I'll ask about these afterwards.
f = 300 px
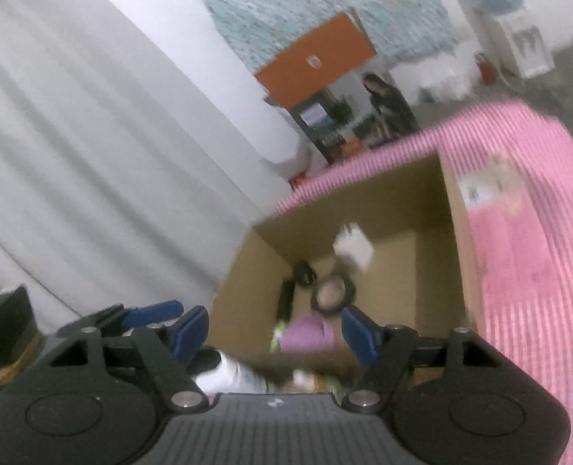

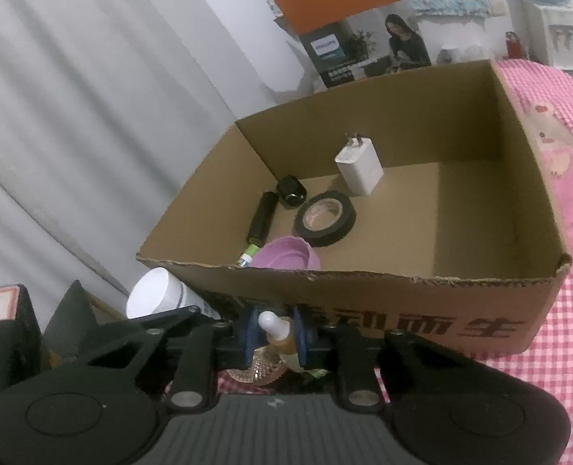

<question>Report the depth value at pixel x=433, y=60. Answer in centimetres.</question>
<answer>134.5 cm</answer>
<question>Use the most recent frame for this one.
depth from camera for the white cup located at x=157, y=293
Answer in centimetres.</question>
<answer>20.7 cm</answer>
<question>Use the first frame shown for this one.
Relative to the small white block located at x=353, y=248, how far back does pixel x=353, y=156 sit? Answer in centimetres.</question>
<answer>84.8 cm</answer>
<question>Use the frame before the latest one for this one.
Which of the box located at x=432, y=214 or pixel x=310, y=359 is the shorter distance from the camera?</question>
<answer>pixel x=310, y=359</answer>
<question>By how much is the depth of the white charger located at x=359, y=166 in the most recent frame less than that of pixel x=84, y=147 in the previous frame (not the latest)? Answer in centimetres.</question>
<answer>75.4 cm</answer>
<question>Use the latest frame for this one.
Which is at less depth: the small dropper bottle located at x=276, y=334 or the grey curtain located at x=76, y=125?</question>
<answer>the small dropper bottle</answer>
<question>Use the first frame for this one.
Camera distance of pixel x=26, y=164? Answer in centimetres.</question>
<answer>85.7 cm</answer>
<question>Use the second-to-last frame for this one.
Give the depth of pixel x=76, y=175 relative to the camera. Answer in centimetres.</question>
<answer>102.4 cm</answer>
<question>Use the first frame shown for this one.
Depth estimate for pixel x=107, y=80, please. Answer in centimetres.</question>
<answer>114.3 cm</answer>
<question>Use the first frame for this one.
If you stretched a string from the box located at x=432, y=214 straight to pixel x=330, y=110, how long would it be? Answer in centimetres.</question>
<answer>88.3 cm</answer>
